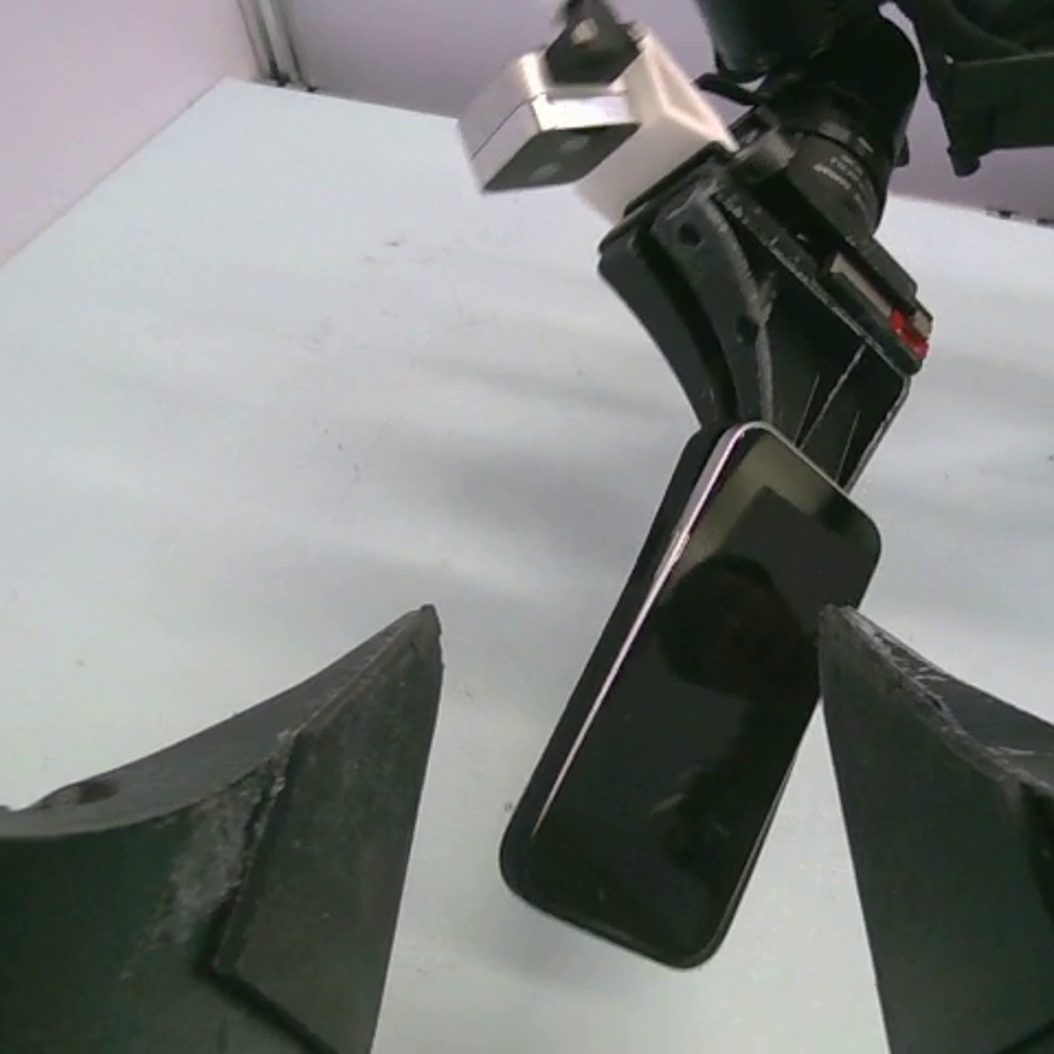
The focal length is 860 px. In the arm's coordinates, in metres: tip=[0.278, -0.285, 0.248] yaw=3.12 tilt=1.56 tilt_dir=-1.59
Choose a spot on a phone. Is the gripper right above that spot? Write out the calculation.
Phone: pixel (644, 811)
Spot straight below the gripper: (629, 821)
Error right in the image: about 0.004 m
Error up in the image: about 0.003 m
Image right, in the arm's axes = (cos(yaw), sin(yaw)) = (cos(3.12), sin(3.12)) = (-1.000, 0.022)
Image up, in the arm's axes = (-sin(yaw), cos(yaw)) = (-0.022, -1.000)
Move = error right * image right + error up * image up = 0.004 * (-1.000, 0.022) + 0.003 * (-0.022, -1.000) = (-0.004, -0.003) m
New position = tip + move = (0.278, -0.285) + (-0.004, -0.003) = (0.274, -0.288) m
Distance to move = sqrt((-0.004)^2 + (-0.003)^2) = 0.005 m
Lined up (within 0.02 m)? 0.005 < 0.02, so yes
